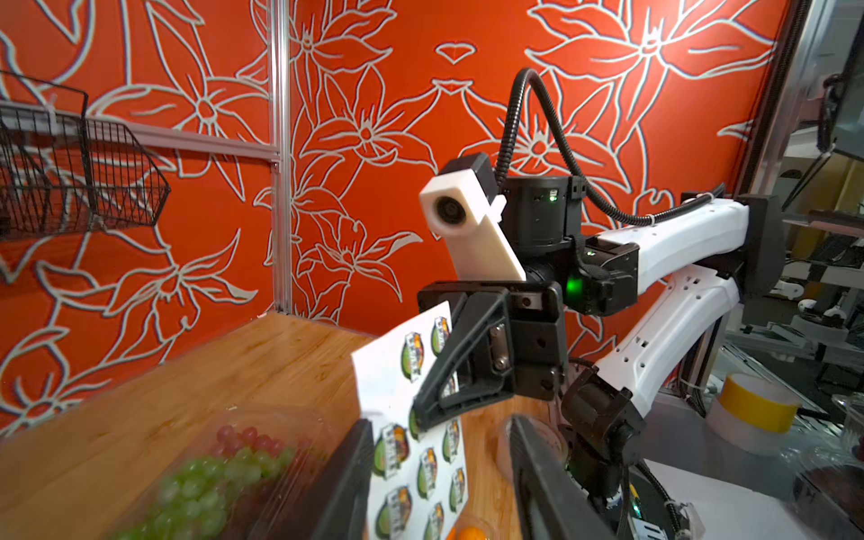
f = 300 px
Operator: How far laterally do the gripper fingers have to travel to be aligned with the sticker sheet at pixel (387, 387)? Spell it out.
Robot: two centimetres to the left
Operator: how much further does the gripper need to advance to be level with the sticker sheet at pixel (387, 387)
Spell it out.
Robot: three centimetres
